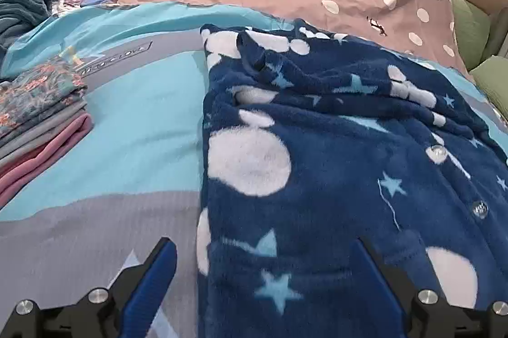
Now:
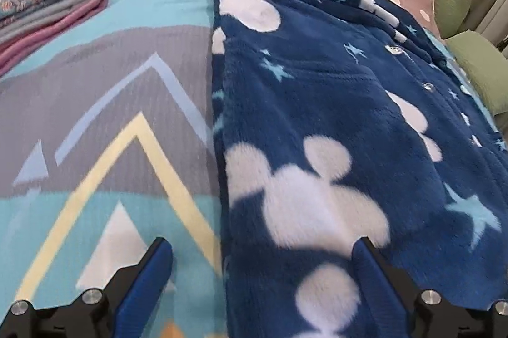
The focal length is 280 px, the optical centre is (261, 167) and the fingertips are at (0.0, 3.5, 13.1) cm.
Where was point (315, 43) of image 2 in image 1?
[337, 198]
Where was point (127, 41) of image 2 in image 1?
[102, 222]
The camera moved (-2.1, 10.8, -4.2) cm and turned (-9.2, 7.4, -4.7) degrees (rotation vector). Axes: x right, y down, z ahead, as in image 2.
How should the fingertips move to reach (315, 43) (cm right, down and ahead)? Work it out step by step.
Match in image 1: (337, 198)
Lens distortion: too large to triangulate
Depth ≈ 22.5 cm
Right of the camera ≈ 4.7 cm
Down from the camera ≈ -10.9 cm
Offset = (right, down, depth) − fingertips = (4.7, -10.9, 22.5) − (0.0, 3.5, 13.1) = (4.7, -14.4, 9.4) cm
Would closing now pinch that exact spot? no
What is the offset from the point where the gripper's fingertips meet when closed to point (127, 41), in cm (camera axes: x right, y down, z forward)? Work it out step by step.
Match in image 1: (102, 222)
Lens distortion: too large to triangulate
Depth ≈ 20.2 cm
Right of the camera ≈ -11.5 cm
Down from the camera ≈ -10.8 cm
Offset = (right, down, depth) − fingertips = (-11.5, -10.8, 20.2) − (0.0, 3.5, 13.1) = (-11.5, -14.3, 7.1) cm
Would closing now pinch that exact spot? no
